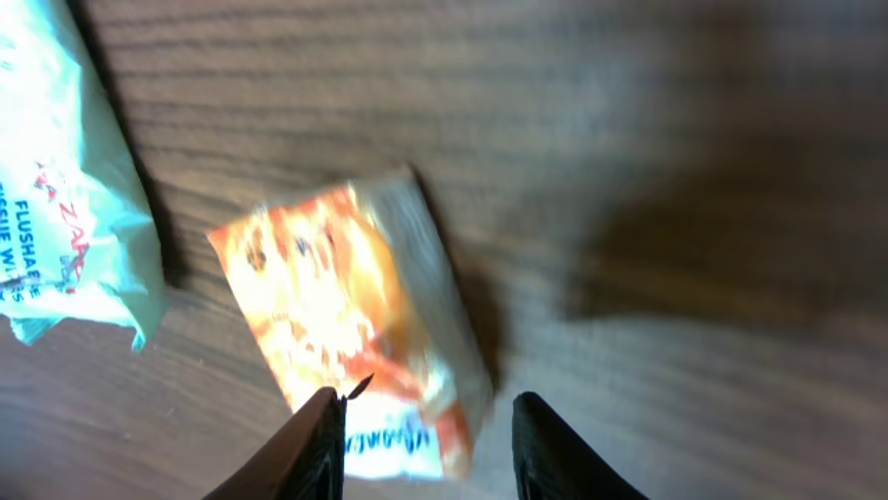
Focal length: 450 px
Along the line the hand is pointing, how far ahead of the fingertips does the teal snack packet at [81, 272] lie? (in mm) Digits only.
=> 49
The teal snack packet at [81, 272]: how far above or below the gripper axis, as the wrist camera sees it? (in mm)
=> up by 7
how much to nudge the hand left or right for the teal snack packet at [81, 272]
(in mm)
=> left by 111
Where do I need to move, side to side and up and down, to be pointing at the orange packet at [335, 259]? (in mm)
=> left by 24 and up by 26
how far forward along the gripper's pointing direction is the orange packet at [335, 259] relative to the finger tips
(in mm) Digits only.
=> 20
